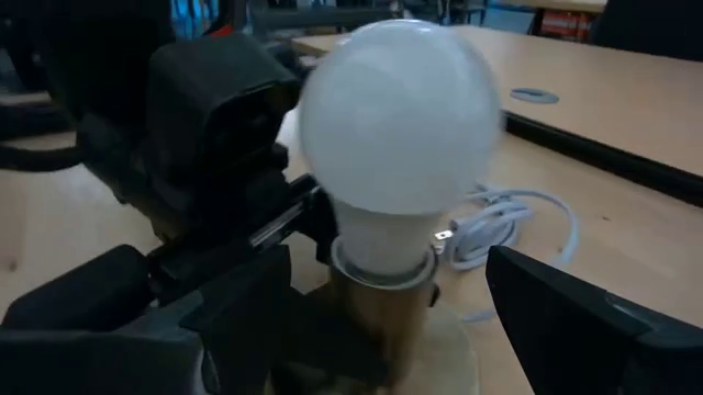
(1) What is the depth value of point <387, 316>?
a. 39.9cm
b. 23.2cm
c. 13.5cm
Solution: c. 13.5cm
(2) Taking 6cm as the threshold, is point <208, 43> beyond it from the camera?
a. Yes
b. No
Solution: a. Yes
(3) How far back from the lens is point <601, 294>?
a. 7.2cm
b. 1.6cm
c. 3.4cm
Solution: a. 7.2cm
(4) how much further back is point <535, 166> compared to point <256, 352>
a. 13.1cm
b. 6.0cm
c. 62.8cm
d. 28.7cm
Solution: d. 28.7cm
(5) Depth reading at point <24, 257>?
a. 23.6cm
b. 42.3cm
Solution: a. 23.6cm
